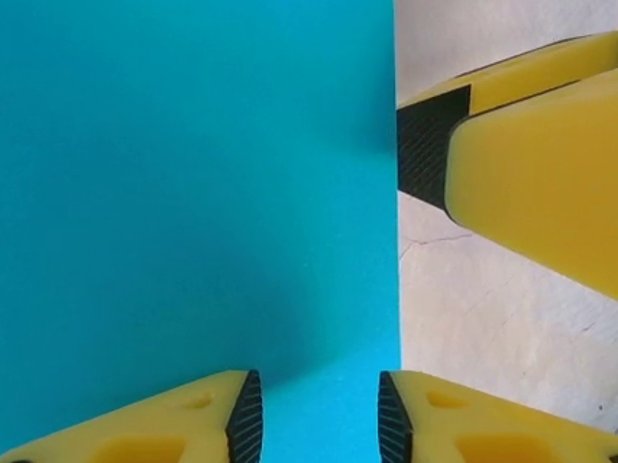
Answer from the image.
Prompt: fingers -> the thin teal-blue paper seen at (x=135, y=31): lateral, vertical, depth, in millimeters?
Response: 35 millimeters to the left, then 51 millimeters up, then 42 millimeters forward

